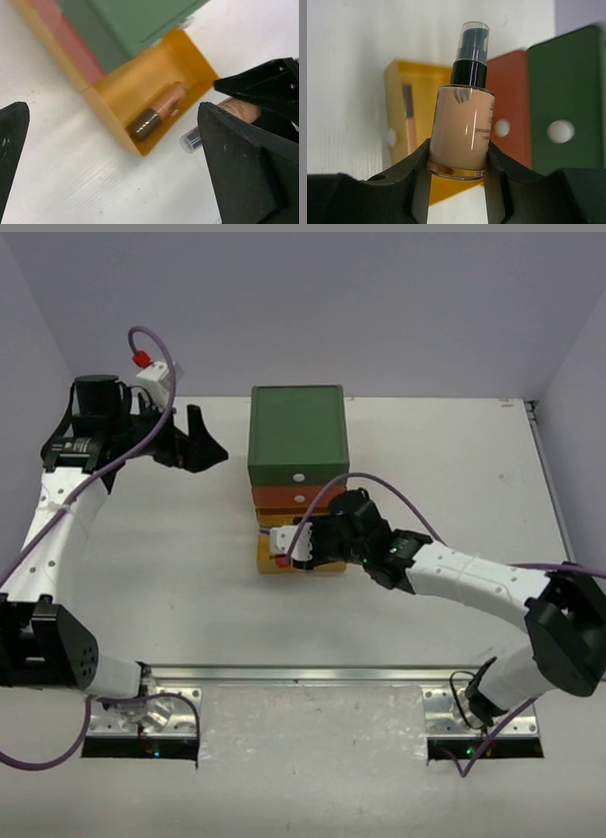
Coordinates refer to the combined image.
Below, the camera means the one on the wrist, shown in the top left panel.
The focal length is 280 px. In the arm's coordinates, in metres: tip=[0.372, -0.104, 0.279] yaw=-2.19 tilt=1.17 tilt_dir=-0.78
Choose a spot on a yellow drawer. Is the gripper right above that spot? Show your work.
Yellow drawer: at (129, 83)
Spot straight below the gripper: (52, 135)
Gap right in the image ≈ 0.116 m
Gap up in the image ≈ 0.084 m
Image right, in the arm's axes = (cos(yaw), sin(yaw)) = (cos(-2.19), sin(-2.19)) = (-0.580, -0.814)
Image up, in the arm's axes = (-sin(yaw), cos(yaw)) = (0.814, -0.580)
Move = gap right × image right + gap up × image up = 0.116 × (-0.580, -0.814) + 0.084 × (0.814, -0.580) = (0.001, -0.143) m
Goal = tip + move = (0.372, -0.104) + (0.001, -0.143) = (0.373, -0.247) m
Distance to move = √(0.001² + (-0.143)²) = 0.143 m
Lined up (within 0.02 m)? 0.143 ≥ 0.02, so no
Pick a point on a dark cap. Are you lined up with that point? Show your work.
Dark cap: at (146, 124)
Spot straight below the gripper: (52, 135)
Gap right in the image ≈ 0.133 m
Gap up in the image ≈ 0.016 m
Image right, in the arm's axes = (cos(yaw), sin(yaw)) = (cos(-2.19), sin(-2.19)) = (-0.580, -0.814)
Image up, in the arm's axes = (-sin(yaw), cos(yaw)) = (0.814, -0.580)
Move = gap right × image right + gap up × image up = 0.133 × (-0.580, -0.814) + 0.016 × (0.814, -0.580) = (-0.064, -0.118) m
Goal = tip + move = (0.372, -0.104) + (-0.064, -0.118) = (0.308, -0.222) m
Distance to move = √((-0.064)² + (-0.118)²) = 0.134 m
Lined up (within 0.02 m)? 0.134 ≥ 0.02, so no
